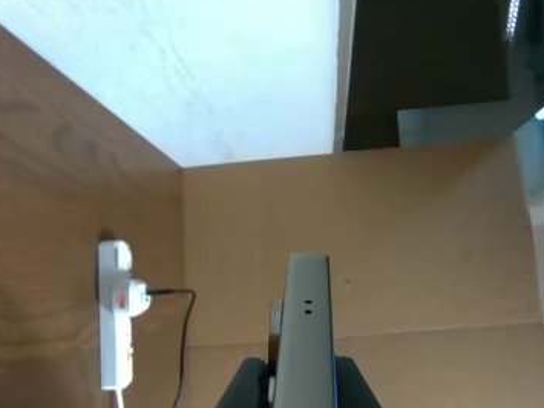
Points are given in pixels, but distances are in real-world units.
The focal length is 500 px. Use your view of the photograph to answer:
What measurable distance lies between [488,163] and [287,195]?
44.9 cm

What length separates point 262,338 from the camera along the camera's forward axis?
109.6 centimetres

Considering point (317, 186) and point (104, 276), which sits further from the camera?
point (317, 186)

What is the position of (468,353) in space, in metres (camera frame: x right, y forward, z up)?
(0.410, 1.011, -0.312)

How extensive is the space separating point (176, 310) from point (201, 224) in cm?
20.4

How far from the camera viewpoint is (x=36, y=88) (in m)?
0.597

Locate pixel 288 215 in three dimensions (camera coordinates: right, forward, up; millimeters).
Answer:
(40, 1128, -26)

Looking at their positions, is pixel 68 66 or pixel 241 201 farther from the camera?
pixel 241 201

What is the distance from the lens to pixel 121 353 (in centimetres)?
71.0

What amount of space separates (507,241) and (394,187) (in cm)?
26.6

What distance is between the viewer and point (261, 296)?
1.111 meters

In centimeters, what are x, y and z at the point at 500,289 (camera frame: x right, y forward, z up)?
(48.2, 102.0, -17.9)

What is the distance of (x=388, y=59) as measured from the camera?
731 millimetres

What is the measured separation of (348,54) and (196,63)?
202 millimetres

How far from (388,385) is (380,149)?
512 millimetres

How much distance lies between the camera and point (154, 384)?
899 mm

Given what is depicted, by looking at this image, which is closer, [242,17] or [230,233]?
[242,17]

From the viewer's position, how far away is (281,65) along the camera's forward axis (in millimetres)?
679

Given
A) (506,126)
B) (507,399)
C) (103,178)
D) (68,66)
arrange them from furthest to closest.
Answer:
(506,126), (507,399), (103,178), (68,66)

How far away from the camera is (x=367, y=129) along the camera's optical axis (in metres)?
1.002

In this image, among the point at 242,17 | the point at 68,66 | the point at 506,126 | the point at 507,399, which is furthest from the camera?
the point at 506,126

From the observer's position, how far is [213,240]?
1154 mm

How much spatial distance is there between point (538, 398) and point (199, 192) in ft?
2.788
